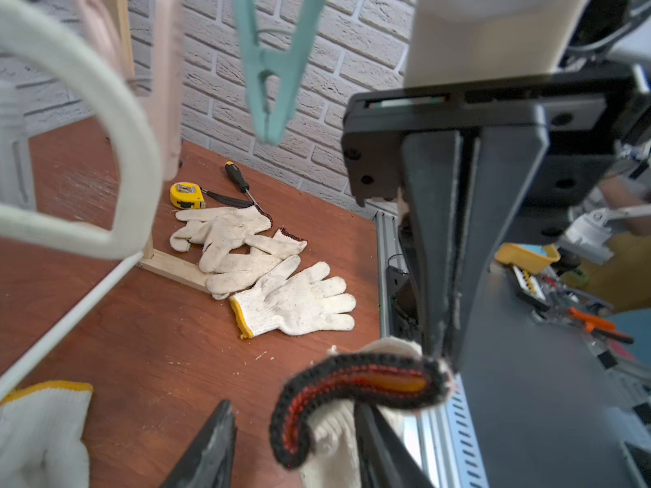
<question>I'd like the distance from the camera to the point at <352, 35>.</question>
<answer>56.4 centimeters</answer>
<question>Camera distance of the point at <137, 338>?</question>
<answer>29.8 centimeters</answer>
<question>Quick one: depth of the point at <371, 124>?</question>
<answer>12.8 centimeters</answer>
